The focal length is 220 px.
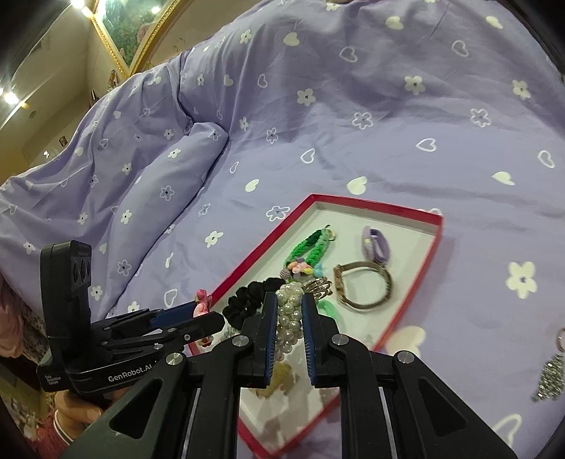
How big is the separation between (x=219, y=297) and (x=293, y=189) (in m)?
0.235

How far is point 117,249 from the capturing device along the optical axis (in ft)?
1.540

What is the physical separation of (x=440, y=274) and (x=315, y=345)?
0.176 m

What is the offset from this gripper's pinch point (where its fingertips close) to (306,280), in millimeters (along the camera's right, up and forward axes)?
(22, -9, 128)

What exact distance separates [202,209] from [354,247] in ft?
1.361

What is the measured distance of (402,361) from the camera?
0.199ft

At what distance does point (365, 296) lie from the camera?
208 millimetres

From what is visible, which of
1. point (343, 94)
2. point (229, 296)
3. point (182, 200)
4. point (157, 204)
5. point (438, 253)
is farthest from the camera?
point (182, 200)

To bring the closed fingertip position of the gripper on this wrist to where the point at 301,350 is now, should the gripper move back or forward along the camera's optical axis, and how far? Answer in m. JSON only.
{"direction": "forward", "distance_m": 0.066}

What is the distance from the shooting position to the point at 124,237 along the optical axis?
18.85 inches

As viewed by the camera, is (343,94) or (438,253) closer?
(438,253)

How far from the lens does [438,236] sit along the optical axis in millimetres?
181

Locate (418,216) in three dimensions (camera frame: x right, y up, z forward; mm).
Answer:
(152, 30, 218)

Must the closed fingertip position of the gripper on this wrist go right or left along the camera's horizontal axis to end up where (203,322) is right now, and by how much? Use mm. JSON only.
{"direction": "left", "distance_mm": 72}

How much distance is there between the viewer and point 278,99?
443mm

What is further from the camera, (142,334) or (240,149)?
(240,149)

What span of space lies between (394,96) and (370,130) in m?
0.090

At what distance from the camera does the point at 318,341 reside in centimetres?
7.7

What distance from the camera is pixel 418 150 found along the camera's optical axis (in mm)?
283

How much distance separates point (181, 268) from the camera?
15.97 inches

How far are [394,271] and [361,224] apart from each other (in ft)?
0.301

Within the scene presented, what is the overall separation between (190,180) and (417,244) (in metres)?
0.611

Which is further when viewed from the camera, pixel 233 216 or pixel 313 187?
pixel 233 216

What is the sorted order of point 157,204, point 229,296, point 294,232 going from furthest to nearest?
point 157,204 > point 294,232 > point 229,296

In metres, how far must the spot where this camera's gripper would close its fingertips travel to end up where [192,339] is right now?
0.089

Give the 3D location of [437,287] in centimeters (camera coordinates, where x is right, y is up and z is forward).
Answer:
(14.6, -4.4, 17.1)

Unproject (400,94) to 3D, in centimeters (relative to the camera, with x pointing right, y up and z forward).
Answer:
(21.6, 28.4, 30.1)
